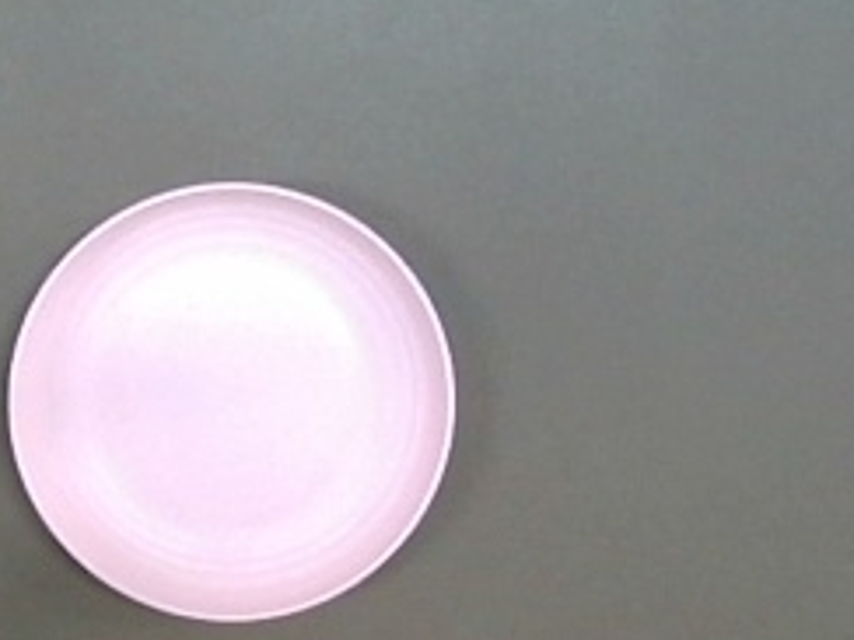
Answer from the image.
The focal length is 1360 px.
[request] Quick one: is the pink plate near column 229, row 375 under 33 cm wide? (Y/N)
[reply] Y.
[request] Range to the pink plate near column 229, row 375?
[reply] 61.2 cm.
